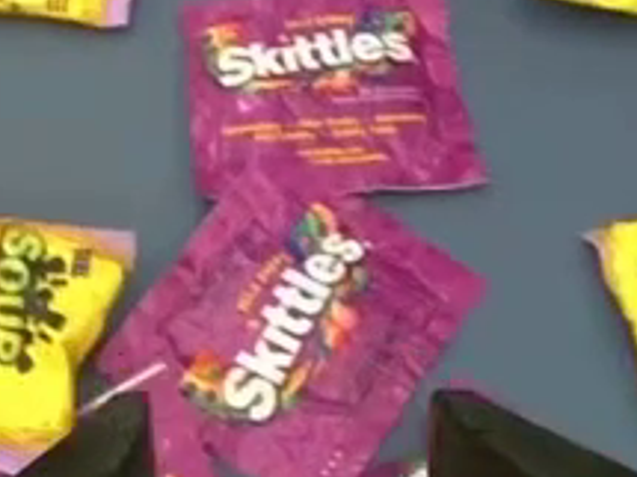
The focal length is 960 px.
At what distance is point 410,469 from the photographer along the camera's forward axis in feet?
0.760

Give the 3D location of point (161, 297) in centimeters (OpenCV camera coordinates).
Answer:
(-4.2, 1.6, 25.5)

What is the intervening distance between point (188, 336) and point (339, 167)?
67 mm

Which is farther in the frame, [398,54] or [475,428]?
[398,54]

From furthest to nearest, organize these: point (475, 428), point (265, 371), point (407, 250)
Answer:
point (407, 250) > point (265, 371) > point (475, 428)

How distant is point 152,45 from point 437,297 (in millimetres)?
116

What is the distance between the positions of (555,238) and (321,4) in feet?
0.330

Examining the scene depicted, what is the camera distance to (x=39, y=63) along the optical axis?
289mm

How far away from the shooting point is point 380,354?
0.830 ft

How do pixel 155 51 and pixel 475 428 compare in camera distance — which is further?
pixel 155 51

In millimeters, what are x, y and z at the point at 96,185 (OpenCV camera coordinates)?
(-64, -15, 272)

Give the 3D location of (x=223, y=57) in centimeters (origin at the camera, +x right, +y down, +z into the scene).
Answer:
(-2.9, -5.4, 29.2)

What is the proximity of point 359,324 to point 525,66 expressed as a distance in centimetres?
10.1

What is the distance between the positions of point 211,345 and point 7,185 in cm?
7.8

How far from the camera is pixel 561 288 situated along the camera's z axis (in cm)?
26.9

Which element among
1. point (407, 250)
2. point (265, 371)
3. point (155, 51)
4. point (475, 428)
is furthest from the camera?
point (155, 51)

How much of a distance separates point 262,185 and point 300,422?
0.069m

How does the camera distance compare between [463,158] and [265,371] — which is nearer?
[265,371]

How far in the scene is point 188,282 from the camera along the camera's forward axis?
257 millimetres

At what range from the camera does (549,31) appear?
0.309 metres

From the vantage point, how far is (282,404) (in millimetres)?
244

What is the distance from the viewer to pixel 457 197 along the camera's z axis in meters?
0.279

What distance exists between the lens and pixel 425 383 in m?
0.252
